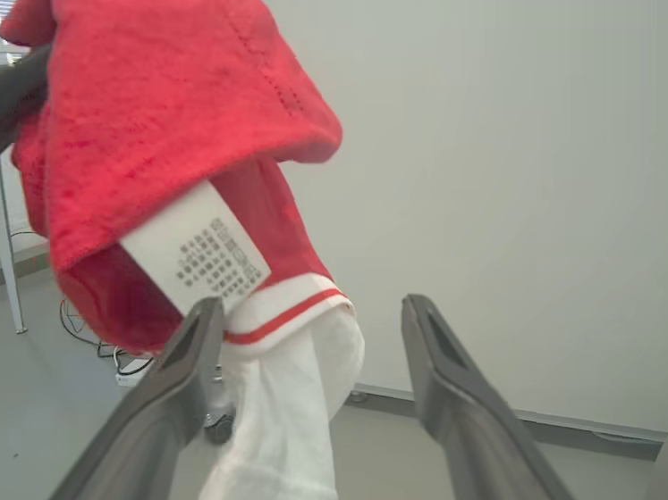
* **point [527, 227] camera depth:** 683 mm
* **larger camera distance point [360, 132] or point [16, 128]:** Point [360, 132]
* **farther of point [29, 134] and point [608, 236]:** Point [608, 236]
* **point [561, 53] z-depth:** 580 mm
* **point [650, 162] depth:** 600 mm
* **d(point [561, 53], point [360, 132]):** 293 mm
